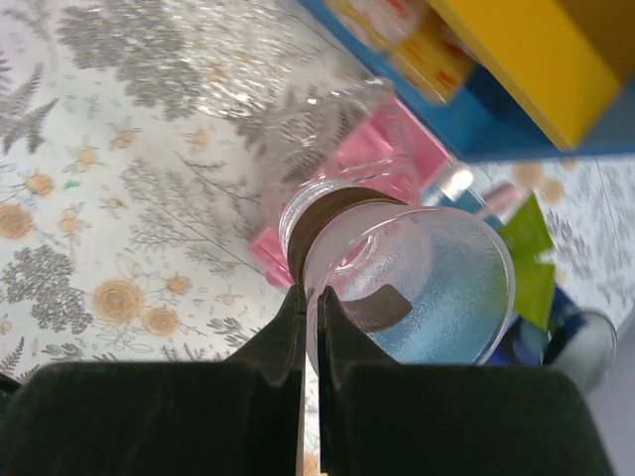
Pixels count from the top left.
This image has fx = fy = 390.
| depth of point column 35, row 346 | 34.0 centimetres |
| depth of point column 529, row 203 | 28.9 centimetres |
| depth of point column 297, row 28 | 34.3 centimetres |
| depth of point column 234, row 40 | 33.4 centimetres |
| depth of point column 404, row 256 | 18.4 centimetres |
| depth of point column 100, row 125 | 32.2 centimetres |
